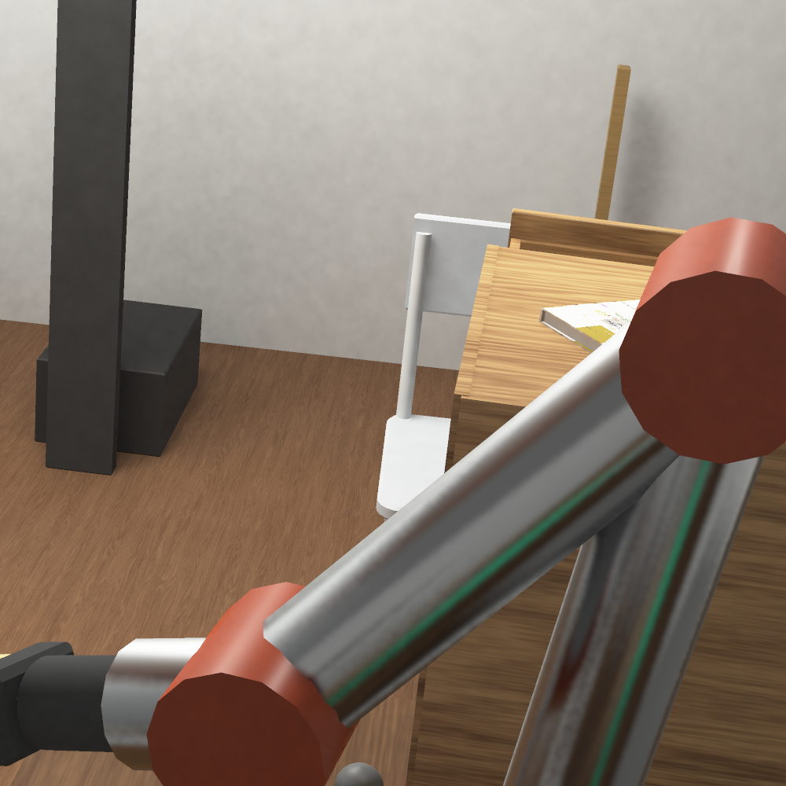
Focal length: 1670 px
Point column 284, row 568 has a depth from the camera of 11 feet.
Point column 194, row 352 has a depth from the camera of 14 feet.
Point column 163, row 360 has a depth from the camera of 13 feet.
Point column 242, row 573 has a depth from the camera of 11 feet.
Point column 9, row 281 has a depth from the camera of 15 feet.
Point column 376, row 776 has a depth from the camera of 5 feet.
